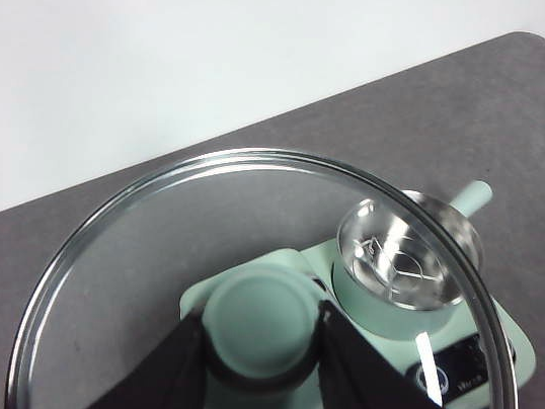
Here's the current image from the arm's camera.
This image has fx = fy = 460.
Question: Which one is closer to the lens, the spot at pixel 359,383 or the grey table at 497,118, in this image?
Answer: The spot at pixel 359,383

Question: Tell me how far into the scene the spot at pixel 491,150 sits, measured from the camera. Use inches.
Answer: Around 31.7 in

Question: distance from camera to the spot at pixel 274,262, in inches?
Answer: Around 22.4 in

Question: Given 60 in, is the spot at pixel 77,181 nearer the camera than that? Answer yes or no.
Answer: Yes

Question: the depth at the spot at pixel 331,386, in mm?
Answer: Around 102 mm

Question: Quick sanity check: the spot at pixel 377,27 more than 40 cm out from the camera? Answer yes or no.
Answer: Yes

